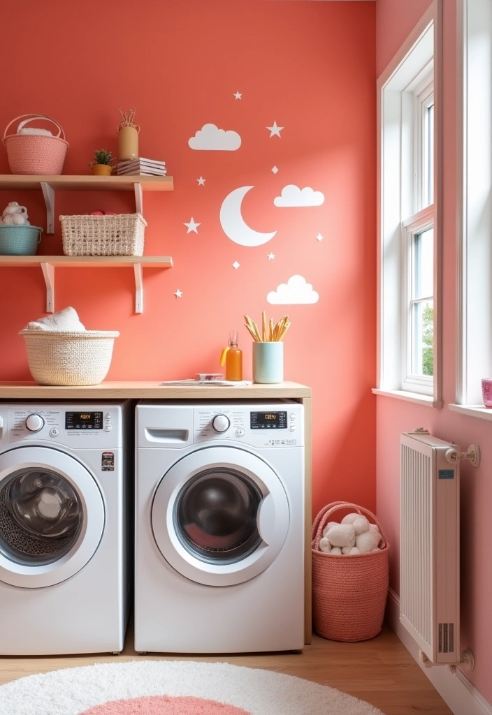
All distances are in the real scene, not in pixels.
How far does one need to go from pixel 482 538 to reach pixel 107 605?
1.29m

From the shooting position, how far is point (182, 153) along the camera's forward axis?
276cm

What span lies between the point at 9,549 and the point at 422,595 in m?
1.40

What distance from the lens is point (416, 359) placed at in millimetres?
2602

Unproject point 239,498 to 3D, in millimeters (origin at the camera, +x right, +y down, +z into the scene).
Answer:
(-24, 510, 2285)

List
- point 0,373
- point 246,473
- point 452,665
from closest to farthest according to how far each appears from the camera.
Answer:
point 452,665 < point 246,473 < point 0,373

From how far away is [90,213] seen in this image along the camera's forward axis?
8.97ft

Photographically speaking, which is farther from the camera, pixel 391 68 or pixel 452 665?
pixel 391 68

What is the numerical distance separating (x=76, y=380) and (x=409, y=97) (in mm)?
1803

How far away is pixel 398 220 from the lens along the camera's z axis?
106 inches

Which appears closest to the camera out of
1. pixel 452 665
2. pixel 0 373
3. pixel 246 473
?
pixel 452 665

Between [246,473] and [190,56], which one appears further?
[190,56]

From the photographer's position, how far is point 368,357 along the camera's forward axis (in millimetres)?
2803

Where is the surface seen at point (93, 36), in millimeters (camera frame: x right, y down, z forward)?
(-655, -1384, 2732)

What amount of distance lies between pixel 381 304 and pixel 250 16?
54.3 inches

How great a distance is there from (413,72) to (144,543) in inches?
81.6

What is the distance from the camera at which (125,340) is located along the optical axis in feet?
9.06

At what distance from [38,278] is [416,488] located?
1.79 m

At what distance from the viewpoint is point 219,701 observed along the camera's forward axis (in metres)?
1.91

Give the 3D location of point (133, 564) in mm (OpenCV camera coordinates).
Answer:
(-436, 805, 2463)

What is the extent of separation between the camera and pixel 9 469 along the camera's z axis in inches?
85.2

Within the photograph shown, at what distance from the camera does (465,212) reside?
1.85 meters

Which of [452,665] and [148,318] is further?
[148,318]
